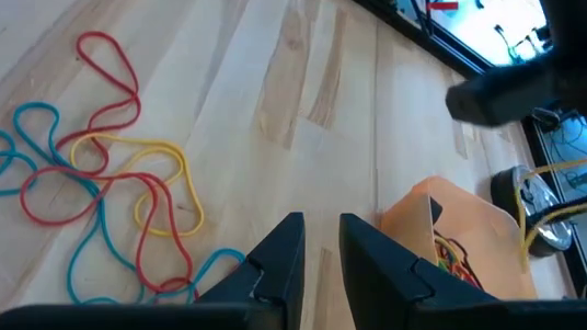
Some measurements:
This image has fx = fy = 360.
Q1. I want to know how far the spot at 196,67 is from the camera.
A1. 32.1 cm

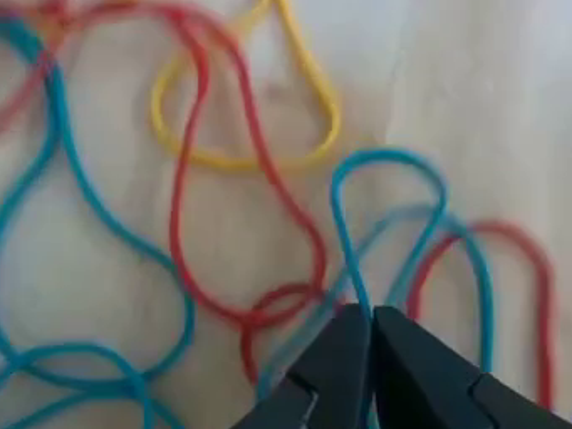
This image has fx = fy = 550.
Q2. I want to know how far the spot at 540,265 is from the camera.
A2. 13.9 cm

